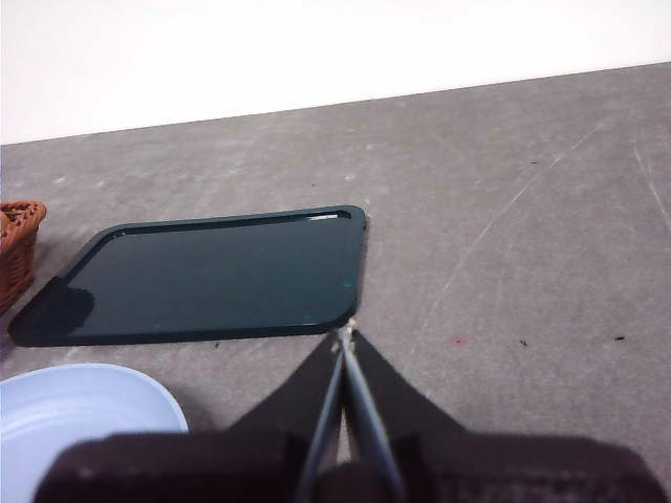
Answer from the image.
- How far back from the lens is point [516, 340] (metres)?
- 0.28 metres
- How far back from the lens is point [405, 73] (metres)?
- 0.72 metres
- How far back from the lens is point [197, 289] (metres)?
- 0.37 metres
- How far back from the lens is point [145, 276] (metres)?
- 0.40 metres
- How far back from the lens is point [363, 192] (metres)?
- 0.48 metres
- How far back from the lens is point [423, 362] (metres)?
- 0.28 metres
